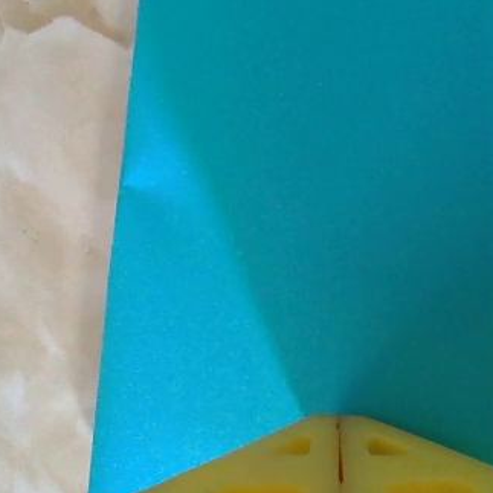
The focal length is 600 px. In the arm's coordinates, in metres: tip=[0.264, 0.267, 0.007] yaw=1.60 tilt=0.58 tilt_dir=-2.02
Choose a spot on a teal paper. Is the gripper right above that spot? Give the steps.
Teal paper: pixel (472, 183)
Going straight down, the gripper lands at: (339, 447)
Error right in the picture: about 0.020 m
Error up in the picture: about 0.042 m
Picture right, in the arm's axes = (cos(yaw), sin(yaw)) = (cos(1.60), sin(1.60)) = (-0.029, 1.000)
Picture up, in the arm's axes = (-sin(yaw), cos(yaw)) = (-1.000, -0.029)
Move = error right * picture right + error up * picture up = 0.020 * (-0.029, 1.000) + 0.042 * (-1.000, -0.029) = (-0.043, 0.019) m
Target = tip + move = (0.264, 0.267) + (-0.043, 0.019) = (0.221, 0.286) m
Distance to move = sqrt((-0.043)^2 + 0.019^2) = 0.047 m
Lined up (within 0.02 m)? 0.047 >= 0.02, so no
